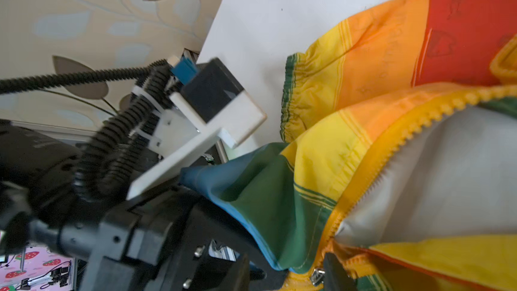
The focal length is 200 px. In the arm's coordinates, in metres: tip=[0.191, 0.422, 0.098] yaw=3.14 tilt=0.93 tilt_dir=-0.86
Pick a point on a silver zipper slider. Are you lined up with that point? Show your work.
Silver zipper slider: at (317, 277)
Spot straight below the gripper: (332, 245)
Offset right in the image ≈ 0.022 m, ignoring height (the point only appears left of the landing spot because of the viewpoint)
Offset up in the image ≈ 0.002 m
Image right, in the arm's axes = (cos(yaw), sin(yaw)) = (cos(3.14), sin(3.14)) = (-1.000, 0.002)
Image up, in the arm's axes = (-sin(yaw), cos(yaw)) = (-0.002, -1.000)
Move = offset right × image right + offset up × image up = 0.022 × (-1.000, 0.002) + 0.002 × (-0.002, -1.000) = (-0.022, -0.002) m
Target = tip + move = (0.191, 0.422) + (-0.022, -0.002) = (0.169, 0.420) m
Length of the move = √((-0.022)² + (-0.002)²) = 0.022 m
Lined up (within 0.02 m)? 0.022 ≥ 0.02, so no
